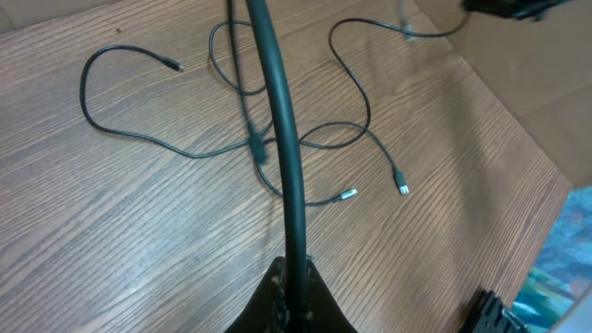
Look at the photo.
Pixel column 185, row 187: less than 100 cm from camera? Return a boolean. true
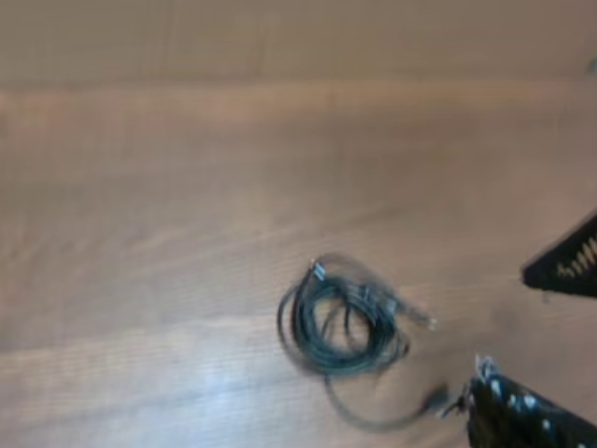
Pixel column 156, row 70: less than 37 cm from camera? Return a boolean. false
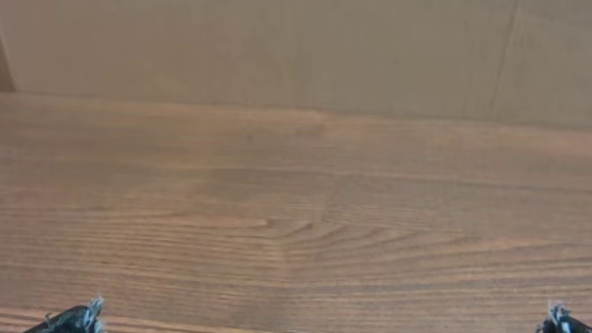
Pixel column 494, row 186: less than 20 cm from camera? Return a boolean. false
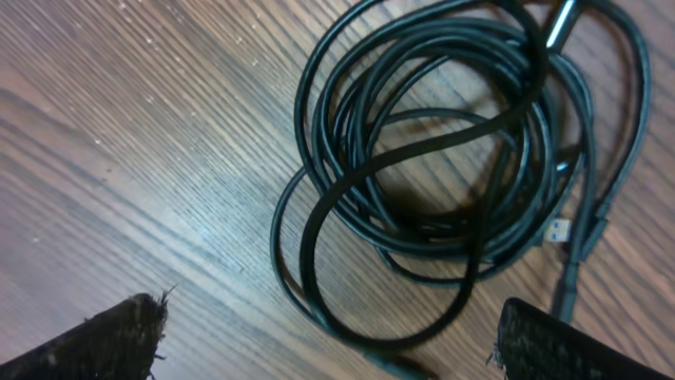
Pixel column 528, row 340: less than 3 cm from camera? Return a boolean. false
